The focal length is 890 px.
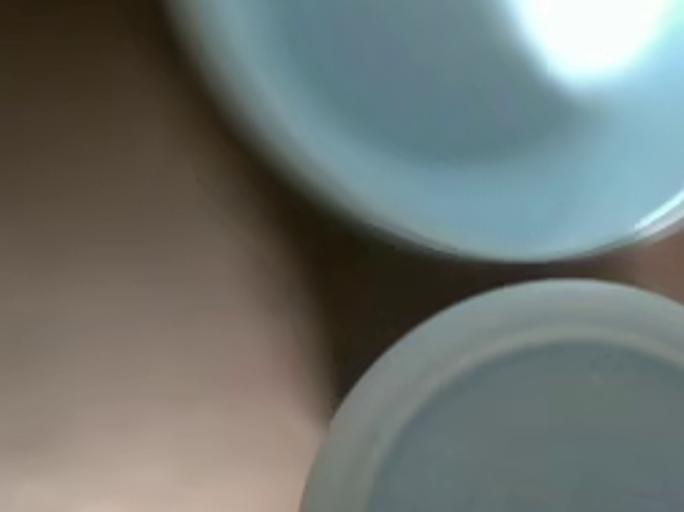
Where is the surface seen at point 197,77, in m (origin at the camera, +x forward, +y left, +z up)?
(0.186, 0.027, 0.035)

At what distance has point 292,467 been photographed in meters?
0.200

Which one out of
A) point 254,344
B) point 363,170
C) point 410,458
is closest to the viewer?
point 410,458

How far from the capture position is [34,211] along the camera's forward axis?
0.599 ft

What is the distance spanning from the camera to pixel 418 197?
0.170 meters

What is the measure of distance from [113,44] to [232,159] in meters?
0.030

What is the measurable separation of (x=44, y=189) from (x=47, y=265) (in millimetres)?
14

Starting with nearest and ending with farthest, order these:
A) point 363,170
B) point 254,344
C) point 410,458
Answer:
1. point 410,458
2. point 363,170
3. point 254,344

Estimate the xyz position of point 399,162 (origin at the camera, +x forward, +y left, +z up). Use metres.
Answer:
(0.184, -0.012, 0.019)

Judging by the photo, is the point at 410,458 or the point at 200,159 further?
the point at 200,159

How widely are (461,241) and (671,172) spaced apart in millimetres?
45

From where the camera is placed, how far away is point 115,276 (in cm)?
18.7

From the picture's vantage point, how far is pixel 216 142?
18.8 centimetres

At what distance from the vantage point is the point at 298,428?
19.9 centimetres

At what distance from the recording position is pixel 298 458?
0.200 meters

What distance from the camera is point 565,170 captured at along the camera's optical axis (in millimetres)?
186

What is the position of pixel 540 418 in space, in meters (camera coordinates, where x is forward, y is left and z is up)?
(0.088, -0.020, -0.017)

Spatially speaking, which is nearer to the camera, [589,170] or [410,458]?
[410,458]

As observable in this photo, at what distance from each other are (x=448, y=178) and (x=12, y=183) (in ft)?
0.266

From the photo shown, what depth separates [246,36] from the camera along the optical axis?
18.6 centimetres

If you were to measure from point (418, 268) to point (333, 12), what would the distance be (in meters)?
0.057

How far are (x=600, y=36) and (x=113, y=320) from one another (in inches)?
4.77
